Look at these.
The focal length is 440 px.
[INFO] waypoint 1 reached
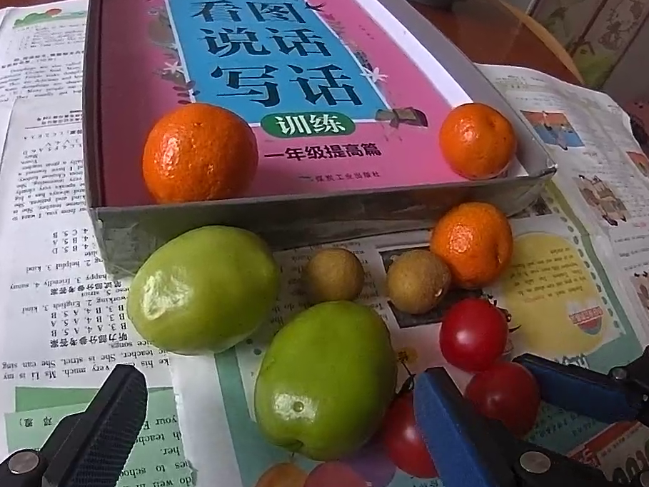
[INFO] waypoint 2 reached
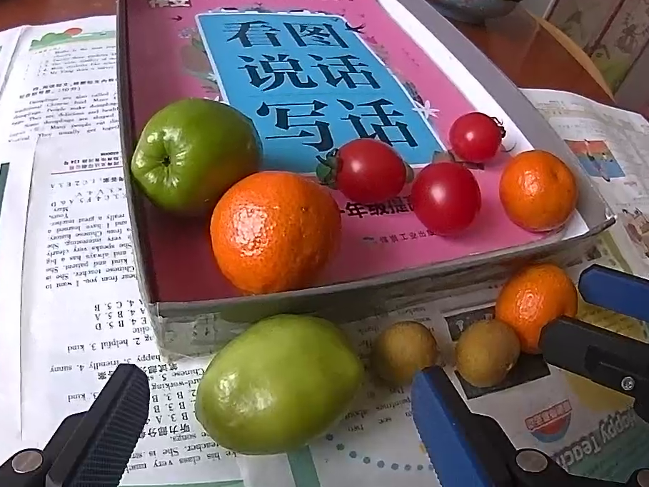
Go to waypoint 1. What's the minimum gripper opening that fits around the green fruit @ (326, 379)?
~4.1 cm

